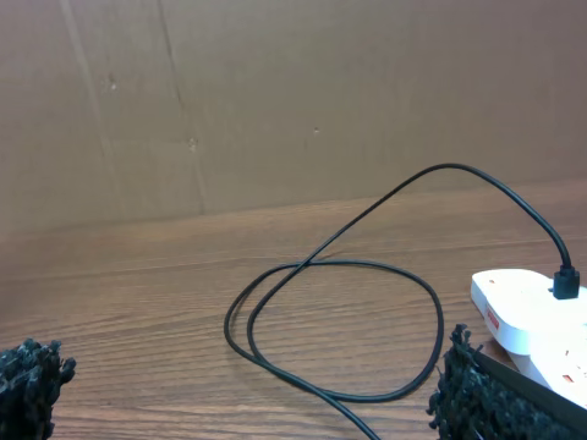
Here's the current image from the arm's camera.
**Tell me how far into the scene the point at [76, 246] sits, measured from the camera. Use a full sentence.**
In this image, the depth of the point at [76, 246] is roughly 60.0 cm.

**At what distance from the camera does the point at [56, 161] appear? Use a full sentence.**
The point at [56, 161] is at a depth of 62.0 cm.

**Find which of the point at [225, 196] and the point at [394, 55] lies farther from the camera. Use a full sentence.**
Between the point at [225, 196] and the point at [394, 55], the more distant from the lens is the point at [225, 196].

**Is distance camera to the point at [201, 40] smaller than 120 cm?**
Yes

**Please compute the straight-line distance between the point at [394, 55] and the point at [76, 246]. Use a full sentence.**
Taking depth into account, the point at [394, 55] and the point at [76, 246] are 55.0 cm apart.

**what is distance of the point at [241, 92] to the camera
Use a full sentence.**
Measured from the camera, the point at [241, 92] is 57.2 cm away.

**Let me know the depth of the point at [585, 54]. Use a full sentence.**
As far as I can tell, the point at [585, 54] is 54.6 cm from the camera.

